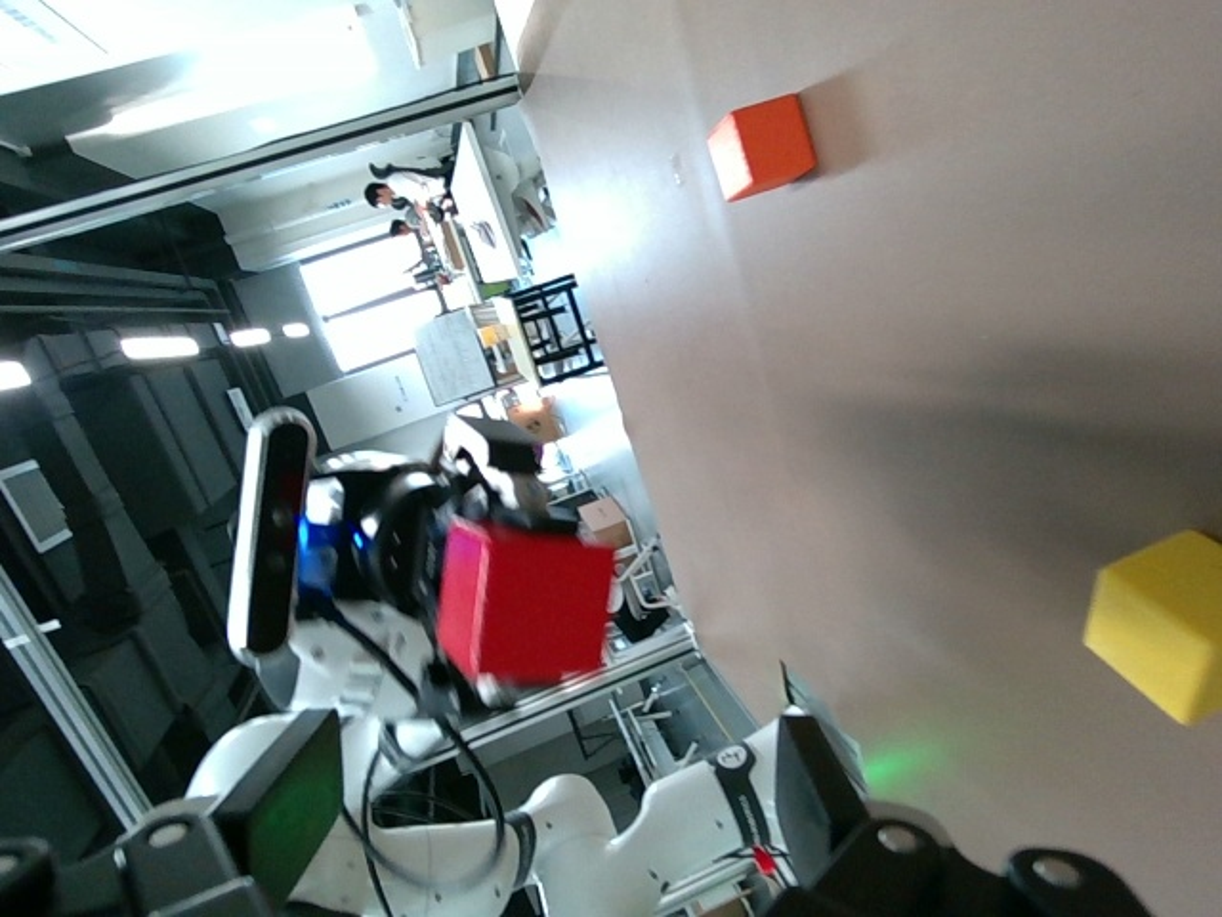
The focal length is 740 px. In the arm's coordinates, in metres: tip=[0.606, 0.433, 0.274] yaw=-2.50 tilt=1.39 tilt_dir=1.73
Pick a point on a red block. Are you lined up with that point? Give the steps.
Red block: at (524, 593)
Spot straight below the gripper: right of the picture
Gap right in the picture ≈ -0.053 m
Gap up in the picture ≈ -0.080 m
Picture right, in the arm's axes = (cos(yaw), sin(yaw)) = (cos(-2.50), sin(-2.50)) = (-0.801, -0.598)
Picture up, in the arm's axes = (-sin(yaw), cos(yaw)) = (0.598, -0.801)
Move = gap right · picture right + gap up · picture up = -0.053 · (-0.801, -0.598) + (-0.080) · (0.598, -0.801) = (-0.005, 0.096) m
Target = tip + move = (0.606, 0.433) + (-0.005, 0.096) = (0.601, 0.529) m
Distance to move = √((-0.005)² + 0.096²) = 0.096 m
Lined up (within 0.02 m)? 0.096 ≥ 0.02, so no
